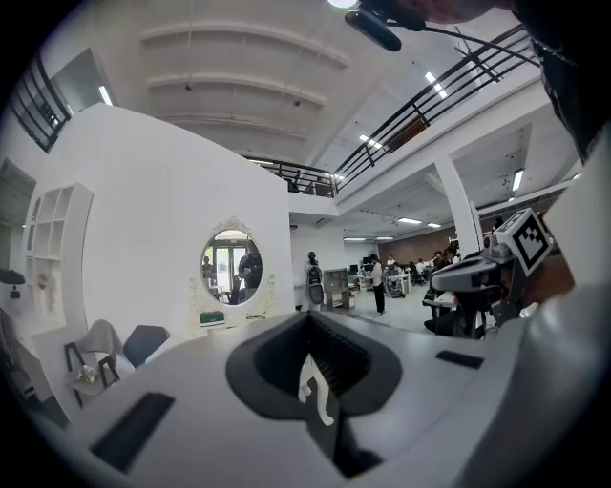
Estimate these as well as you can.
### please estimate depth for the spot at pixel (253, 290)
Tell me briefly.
Approximately 1.04m.

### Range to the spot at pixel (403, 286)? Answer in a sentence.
The spot at pixel (403, 286) sits about 4.66m away.

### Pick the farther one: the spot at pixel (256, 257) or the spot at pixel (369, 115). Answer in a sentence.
The spot at pixel (369, 115) is deeper.

